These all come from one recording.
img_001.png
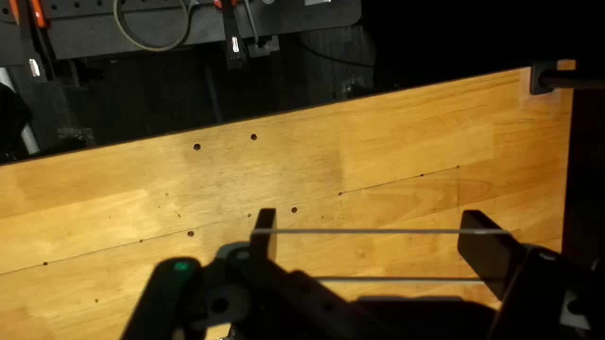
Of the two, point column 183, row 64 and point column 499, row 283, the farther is point column 183, row 64.
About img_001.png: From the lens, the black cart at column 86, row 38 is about forty-three centimetres away.
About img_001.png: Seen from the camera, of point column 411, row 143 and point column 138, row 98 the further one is point column 138, row 98.
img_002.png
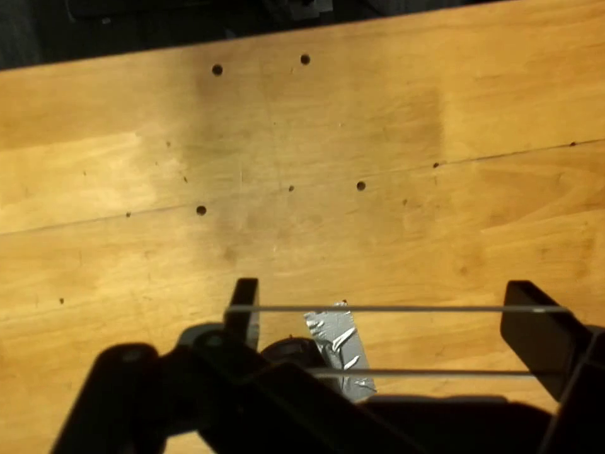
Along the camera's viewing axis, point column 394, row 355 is fifty-two centimetres out.
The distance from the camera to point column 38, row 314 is forty-six centimetres.
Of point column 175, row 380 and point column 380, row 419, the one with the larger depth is point column 175, row 380.
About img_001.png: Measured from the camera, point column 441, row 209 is sixty centimetres away.
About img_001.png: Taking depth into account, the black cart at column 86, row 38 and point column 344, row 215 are forty-three centimetres apart.
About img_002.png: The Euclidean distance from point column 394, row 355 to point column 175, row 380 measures forty-four centimetres.
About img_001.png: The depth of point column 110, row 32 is forty-three centimetres.
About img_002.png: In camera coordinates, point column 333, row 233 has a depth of forty-seven centimetres.
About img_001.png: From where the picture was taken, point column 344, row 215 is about fifty-six centimetres away.
